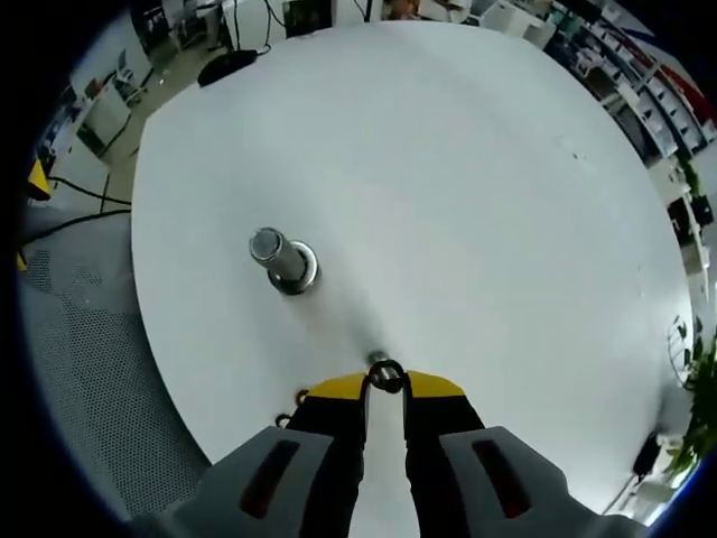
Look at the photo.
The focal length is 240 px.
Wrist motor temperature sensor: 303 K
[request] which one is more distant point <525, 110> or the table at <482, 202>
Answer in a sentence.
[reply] It's point <525, 110>.
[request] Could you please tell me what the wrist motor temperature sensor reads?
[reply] The wrist motor temperature sensor reads 303 K.
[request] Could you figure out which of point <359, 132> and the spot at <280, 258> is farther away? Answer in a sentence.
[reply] It's point <359, 132>.
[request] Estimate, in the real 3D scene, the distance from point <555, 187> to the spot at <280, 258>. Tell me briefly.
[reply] Around 301 millimeters, point to point.
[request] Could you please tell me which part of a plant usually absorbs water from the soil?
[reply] The roots usually absorb water from the soil.
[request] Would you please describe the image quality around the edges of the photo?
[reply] The photo has a wide-angle, fisheye look, with curved distortion and dark corners around the edges.
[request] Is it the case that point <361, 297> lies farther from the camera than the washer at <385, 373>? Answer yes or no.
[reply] yes
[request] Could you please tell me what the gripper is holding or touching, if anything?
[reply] The gripper's yellow-tipped fingers appear to have a small, dark ring-shaped object between them.
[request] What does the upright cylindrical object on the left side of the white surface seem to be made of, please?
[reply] It seems to be made of shiny, silvery metal.
